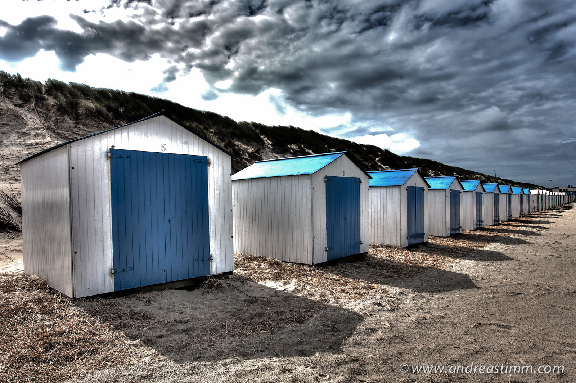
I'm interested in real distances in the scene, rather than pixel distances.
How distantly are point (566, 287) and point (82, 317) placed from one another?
936 cm

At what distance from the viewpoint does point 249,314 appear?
568 cm

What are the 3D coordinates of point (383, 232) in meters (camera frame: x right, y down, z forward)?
(3.81, 1.64, 13.62)

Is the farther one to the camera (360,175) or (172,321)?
(360,175)

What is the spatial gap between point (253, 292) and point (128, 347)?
2.94m

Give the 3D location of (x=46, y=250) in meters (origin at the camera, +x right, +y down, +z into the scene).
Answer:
(-4.52, 1.11, 6.43)

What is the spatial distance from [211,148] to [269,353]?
15.0 feet

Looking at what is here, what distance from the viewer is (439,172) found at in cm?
5497

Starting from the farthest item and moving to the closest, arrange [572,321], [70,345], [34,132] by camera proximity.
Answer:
1. [34,132]
2. [572,321]
3. [70,345]

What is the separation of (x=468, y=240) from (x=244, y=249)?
1135 centimetres

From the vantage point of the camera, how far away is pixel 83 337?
448 centimetres

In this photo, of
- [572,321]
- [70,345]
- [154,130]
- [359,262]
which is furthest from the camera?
[359,262]

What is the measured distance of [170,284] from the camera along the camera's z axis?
6637 millimetres

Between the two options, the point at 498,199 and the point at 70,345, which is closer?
the point at 70,345

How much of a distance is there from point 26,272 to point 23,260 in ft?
0.91

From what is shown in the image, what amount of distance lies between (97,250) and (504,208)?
30306mm

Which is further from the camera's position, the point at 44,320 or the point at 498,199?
the point at 498,199

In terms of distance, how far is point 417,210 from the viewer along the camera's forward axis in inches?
558

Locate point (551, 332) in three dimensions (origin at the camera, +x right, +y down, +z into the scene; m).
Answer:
(3.68, 1.97, 4.79)

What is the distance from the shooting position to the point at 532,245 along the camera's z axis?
14.2 meters

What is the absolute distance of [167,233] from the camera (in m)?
6.62

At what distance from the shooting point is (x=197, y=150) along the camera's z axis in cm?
718

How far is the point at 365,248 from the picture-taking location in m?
11.2
